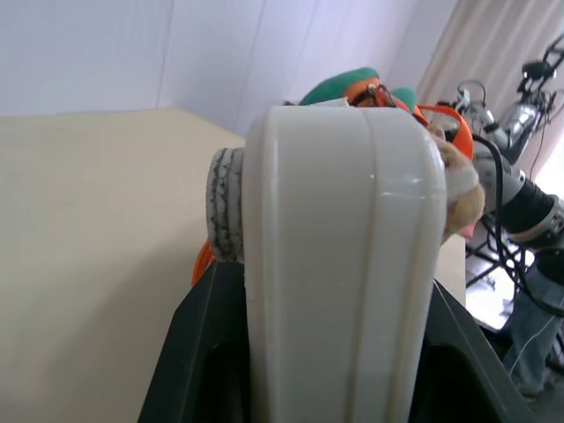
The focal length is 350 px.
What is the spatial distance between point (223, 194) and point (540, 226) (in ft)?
1.261

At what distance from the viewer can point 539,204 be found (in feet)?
1.095

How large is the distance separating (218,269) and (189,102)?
80.6cm

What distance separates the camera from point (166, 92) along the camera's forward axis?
750 mm

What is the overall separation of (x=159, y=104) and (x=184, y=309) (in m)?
0.774

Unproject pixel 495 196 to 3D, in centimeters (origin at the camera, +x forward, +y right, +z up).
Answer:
(33.3, 20.7, 1.6)

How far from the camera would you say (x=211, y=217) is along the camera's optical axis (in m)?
0.063

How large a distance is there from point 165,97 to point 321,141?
2.542ft

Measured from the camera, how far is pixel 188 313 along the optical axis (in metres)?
0.065

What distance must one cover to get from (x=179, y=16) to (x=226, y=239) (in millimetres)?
755

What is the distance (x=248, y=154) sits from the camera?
0.062 m

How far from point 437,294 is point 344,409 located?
1.18 inches

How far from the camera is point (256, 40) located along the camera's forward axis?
0.867 m

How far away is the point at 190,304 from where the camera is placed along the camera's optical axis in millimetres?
67

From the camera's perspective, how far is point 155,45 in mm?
666

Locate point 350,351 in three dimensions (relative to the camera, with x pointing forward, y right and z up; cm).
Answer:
(5.8, 1.1, -2.3)

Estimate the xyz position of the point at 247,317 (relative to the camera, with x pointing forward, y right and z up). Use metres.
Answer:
(0.063, -0.006, -0.019)

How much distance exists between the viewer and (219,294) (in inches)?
2.67
